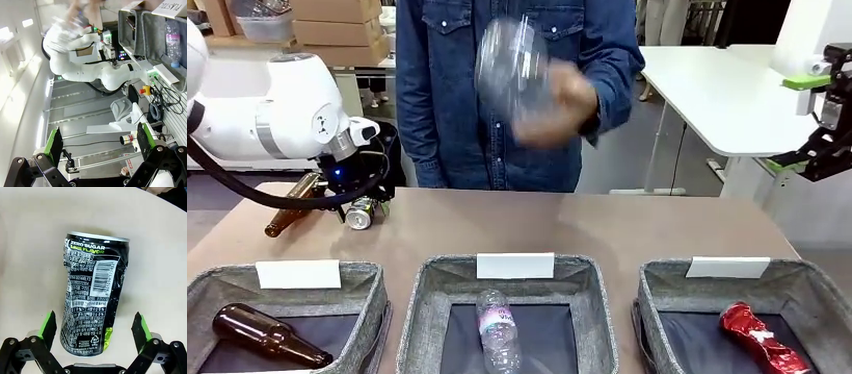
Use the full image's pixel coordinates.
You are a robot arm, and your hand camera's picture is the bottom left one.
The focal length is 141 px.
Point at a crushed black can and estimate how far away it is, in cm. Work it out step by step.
Position in the image: (91, 292)
Opposite edges: (66, 293), (118, 296)
Size in the image = sqrt((118 - 66)**2 + (296 - 293)**2) = 52 px
Physical size ~ 4.2 cm
Depth = focal length * physical size / size in the image = 141 * 4.2 / 52 = 11.4 cm
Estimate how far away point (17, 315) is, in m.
0.16
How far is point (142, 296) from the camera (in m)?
0.16
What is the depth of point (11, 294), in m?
0.15
